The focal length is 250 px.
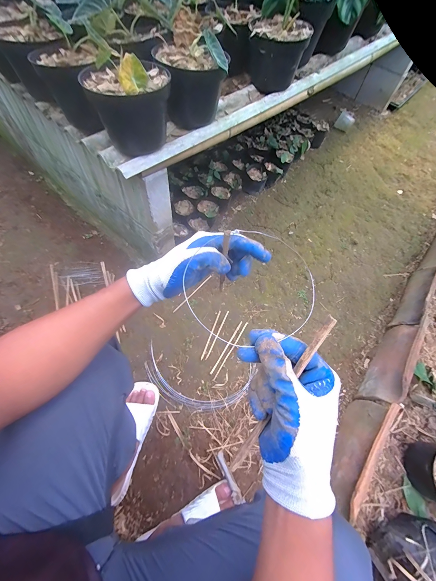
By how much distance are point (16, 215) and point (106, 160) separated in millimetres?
725

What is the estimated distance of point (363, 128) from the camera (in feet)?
4.587

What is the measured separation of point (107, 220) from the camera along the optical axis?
3.147ft

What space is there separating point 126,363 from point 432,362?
0.846m

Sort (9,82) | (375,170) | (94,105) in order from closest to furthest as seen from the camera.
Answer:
(94,105), (9,82), (375,170)

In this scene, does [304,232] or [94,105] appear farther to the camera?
[304,232]

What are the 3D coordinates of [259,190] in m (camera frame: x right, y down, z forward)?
(0.186, -0.445, 1.108)

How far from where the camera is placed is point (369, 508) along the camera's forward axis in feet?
1.896

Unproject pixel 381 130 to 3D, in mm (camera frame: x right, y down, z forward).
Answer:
(924, -906, 1411)

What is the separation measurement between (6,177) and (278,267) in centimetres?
124.7

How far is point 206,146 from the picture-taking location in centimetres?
65.4

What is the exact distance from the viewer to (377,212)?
1135 millimetres

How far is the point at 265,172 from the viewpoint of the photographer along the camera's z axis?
1095 mm

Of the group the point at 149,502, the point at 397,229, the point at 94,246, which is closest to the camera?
the point at 149,502

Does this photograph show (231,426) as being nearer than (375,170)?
Yes

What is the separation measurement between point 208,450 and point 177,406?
0.144 meters

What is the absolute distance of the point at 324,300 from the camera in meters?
0.917

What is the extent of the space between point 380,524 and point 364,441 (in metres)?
0.161

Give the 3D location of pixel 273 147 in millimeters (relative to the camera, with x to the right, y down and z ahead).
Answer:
(252, -650, 1134)

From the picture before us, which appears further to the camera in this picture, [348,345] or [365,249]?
[365,249]

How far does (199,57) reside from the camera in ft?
1.834

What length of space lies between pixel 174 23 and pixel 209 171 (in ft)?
1.425

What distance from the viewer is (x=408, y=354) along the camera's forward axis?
685 mm
